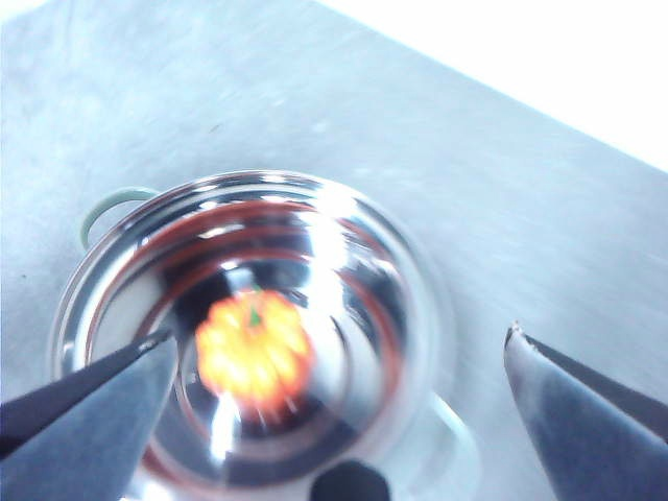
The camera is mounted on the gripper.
Where in the image do you see the pot, and how far from the camera (in centimeters)?

(x=350, y=262), 35.6 centimetres

20 centimetres of clearance, enough for the orange pumpkin? (Y/N)

Y

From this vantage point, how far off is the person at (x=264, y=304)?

I can't spot any person.

